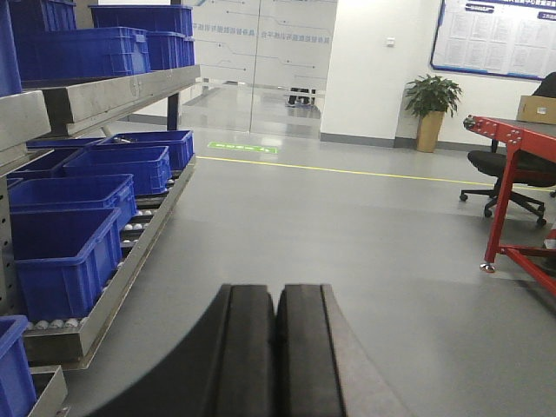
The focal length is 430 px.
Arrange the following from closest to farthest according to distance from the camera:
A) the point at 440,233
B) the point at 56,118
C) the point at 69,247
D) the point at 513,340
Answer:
1. the point at 56,118
2. the point at 69,247
3. the point at 513,340
4. the point at 440,233

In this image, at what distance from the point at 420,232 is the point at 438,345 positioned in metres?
1.199

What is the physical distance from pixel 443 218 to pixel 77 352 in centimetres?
270.7

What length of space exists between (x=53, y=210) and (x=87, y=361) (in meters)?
0.505

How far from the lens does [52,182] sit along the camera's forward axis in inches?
62.49

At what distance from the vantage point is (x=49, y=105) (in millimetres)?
836

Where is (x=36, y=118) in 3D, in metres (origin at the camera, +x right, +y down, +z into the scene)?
(-0.399, -0.121, 0.726)

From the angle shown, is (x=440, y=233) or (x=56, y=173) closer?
(x=56, y=173)

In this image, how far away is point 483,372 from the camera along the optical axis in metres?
1.563

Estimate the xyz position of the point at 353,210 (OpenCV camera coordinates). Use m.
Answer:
(0.597, 0.154, 3.103)

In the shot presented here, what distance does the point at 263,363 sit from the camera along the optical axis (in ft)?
0.280

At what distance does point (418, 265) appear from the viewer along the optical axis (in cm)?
234.2

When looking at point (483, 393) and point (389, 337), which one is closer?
point (483, 393)

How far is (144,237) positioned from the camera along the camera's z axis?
1.507 meters

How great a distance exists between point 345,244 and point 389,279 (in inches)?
16.07

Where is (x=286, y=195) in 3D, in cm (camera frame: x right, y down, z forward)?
(11.6, 4.9, 327.6)

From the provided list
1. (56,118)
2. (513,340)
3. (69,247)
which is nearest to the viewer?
(56,118)

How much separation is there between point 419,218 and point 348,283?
1207 millimetres

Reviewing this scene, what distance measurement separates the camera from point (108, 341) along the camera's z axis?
5.029 ft

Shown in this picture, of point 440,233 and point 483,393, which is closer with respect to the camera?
point 483,393

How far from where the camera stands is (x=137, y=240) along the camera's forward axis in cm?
145.0

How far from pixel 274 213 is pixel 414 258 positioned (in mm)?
953

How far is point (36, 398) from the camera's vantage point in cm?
84.6
